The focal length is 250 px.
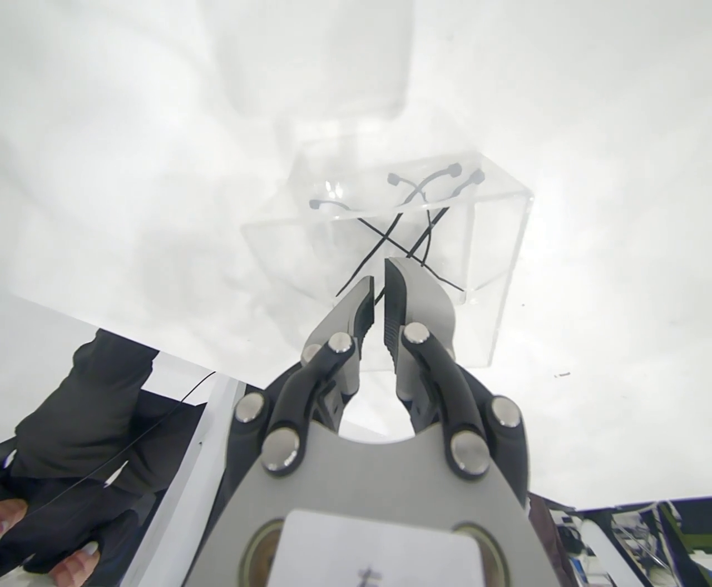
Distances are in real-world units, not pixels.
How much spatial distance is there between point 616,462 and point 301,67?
522mm

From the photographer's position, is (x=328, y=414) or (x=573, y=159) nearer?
(x=328, y=414)

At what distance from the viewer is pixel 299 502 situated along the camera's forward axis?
5.1 cm

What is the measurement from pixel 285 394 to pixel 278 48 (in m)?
0.11

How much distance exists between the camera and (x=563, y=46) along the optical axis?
0.277 feet

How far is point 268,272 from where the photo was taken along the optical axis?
0.15 m

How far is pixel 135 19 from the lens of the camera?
0.269 ft

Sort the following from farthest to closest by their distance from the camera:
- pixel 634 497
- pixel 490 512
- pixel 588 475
pixel 634 497
pixel 588 475
pixel 490 512

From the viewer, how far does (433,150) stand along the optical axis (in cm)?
10.4

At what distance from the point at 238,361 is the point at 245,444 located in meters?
0.17

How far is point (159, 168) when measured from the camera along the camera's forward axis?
11.1 cm

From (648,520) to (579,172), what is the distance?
259.5 centimetres

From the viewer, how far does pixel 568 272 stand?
140 millimetres

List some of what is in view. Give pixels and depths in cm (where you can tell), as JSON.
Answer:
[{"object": "box", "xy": [500, 245], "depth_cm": 13.1}, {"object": "zip ties", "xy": [385, 235]}]

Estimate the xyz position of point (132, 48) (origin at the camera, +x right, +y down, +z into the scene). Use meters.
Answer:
(-0.086, -0.080, 0.087)

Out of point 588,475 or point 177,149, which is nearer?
point 177,149

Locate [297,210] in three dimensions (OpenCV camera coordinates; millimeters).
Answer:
(-39, -32, 122)

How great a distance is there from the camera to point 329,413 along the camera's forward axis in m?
0.08
